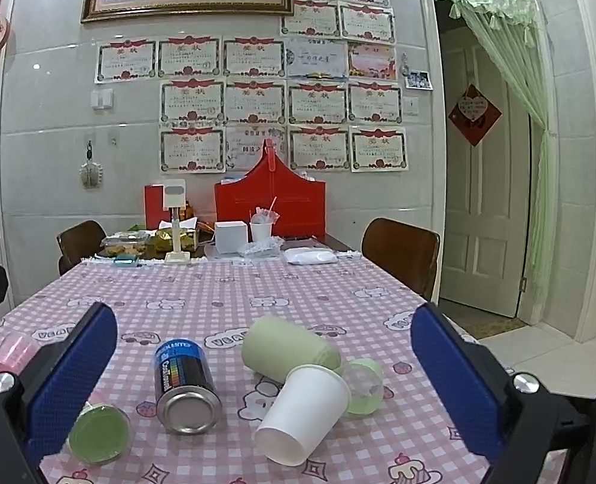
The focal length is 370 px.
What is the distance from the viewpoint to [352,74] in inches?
59.59

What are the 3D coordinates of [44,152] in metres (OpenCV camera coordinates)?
(-1.117, -0.373, 1.320)

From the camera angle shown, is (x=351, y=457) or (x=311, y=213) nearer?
(x=351, y=457)

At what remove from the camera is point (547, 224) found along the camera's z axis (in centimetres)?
187.8

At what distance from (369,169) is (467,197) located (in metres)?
1.155

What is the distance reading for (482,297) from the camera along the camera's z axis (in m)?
2.350

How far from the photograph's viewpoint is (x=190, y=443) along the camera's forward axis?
12.67 inches

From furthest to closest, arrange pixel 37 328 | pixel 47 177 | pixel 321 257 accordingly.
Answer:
pixel 47 177 → pixel 321 257 → pixel 37 328

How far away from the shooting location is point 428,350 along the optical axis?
0.105 m

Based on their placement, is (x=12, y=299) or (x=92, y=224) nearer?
(x=92, y=224)

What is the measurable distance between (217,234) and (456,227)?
6.331 ft

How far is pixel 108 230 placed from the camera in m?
1.443

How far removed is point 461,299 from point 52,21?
3013 mm

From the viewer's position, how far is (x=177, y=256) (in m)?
1.023

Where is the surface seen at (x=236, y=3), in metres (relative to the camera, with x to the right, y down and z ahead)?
(-0.249, -1.025, 1.342)

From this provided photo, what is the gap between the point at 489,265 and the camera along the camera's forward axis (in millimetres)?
2286

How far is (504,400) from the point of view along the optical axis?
0.070m

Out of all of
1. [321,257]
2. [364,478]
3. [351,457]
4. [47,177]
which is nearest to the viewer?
[364,478]

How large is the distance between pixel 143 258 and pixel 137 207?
53.7cm

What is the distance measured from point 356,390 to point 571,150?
2.155 m

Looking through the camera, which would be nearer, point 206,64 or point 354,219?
point 206,64

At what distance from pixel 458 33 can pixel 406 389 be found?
2.577 meters

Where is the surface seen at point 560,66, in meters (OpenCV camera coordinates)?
(1.641, -0.990, 1.634)
